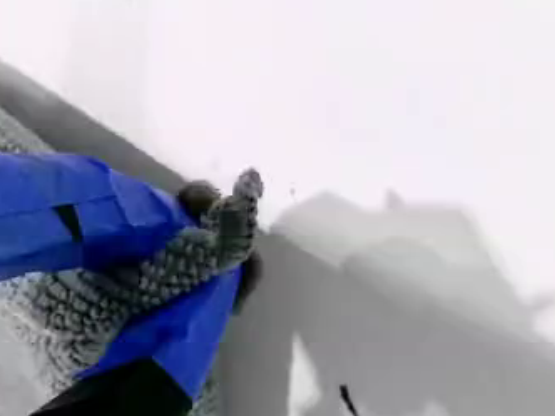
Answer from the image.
Estimate the real-world distance between point (x=161, y=57) and point (x=236, y=373). In cm, please. Reply in plain English.
=> In the real scene, point (x=161, y=57) and point (x=236, y=373) are separated by 6.7 centimeters, point to point.
For this image, is point (x=519, y=269) less than 6 centimeters away from the camera? Yes or no?
=> No
Is point (x=457, y=390) further back in the scene than point (x=236, y=373)? Yes or no?
=> No
I'm wondering how far point (x=519, y=269) is from point (x=37, y=27). In cm, please. Reply in plain English.
=> A straight line from point (x=37, y=27) to point (x=519, y=269) would be 10.8 centimeters long.
What's the camera depth reading for point (x=50, y=112), in cm? Reply in plain English.
=> In camera coordinates, point (x=50, y=112) has a depth of 16.3 centimeters.
